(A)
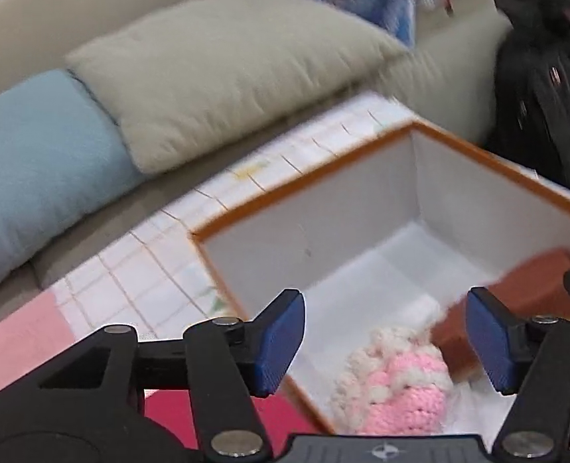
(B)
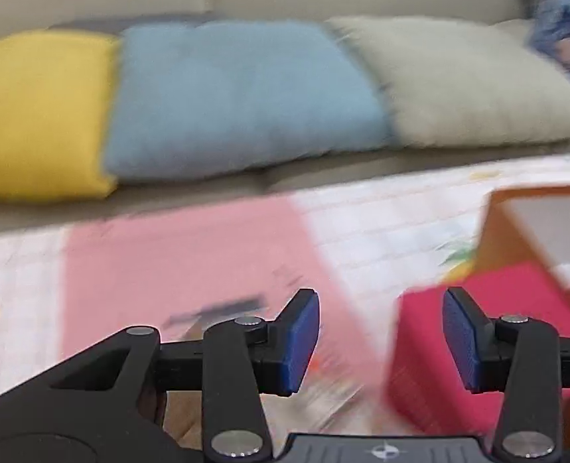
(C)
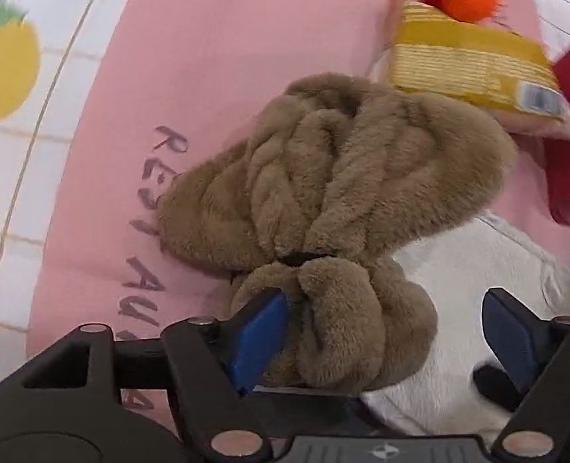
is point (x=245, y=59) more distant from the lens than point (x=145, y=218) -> yes
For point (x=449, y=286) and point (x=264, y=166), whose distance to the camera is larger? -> point (x=449, y=286)
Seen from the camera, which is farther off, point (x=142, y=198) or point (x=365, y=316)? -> point (x=142, y=198)
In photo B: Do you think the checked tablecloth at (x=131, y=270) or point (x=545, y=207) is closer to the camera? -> point (x=545, y=207)
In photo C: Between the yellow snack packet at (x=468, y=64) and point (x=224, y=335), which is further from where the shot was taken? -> the yellow snack packet at (x=468, y=64)
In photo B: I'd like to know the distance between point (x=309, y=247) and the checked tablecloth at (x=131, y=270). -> 204 mm
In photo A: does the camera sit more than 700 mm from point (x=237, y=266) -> no
